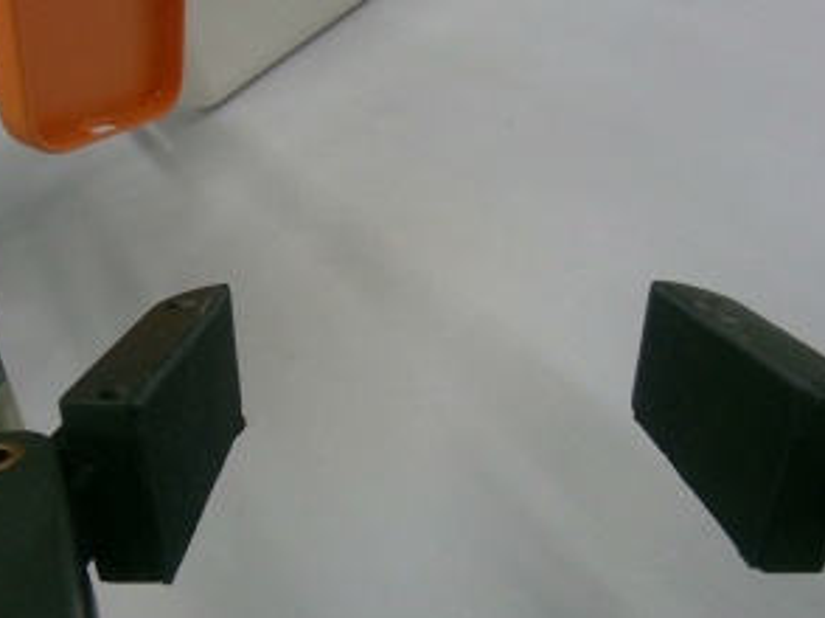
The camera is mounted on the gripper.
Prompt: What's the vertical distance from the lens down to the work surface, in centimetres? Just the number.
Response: 17.3

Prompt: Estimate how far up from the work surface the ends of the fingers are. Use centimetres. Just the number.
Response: 8.1

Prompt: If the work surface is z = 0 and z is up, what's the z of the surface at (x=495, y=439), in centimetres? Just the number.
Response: 0.0

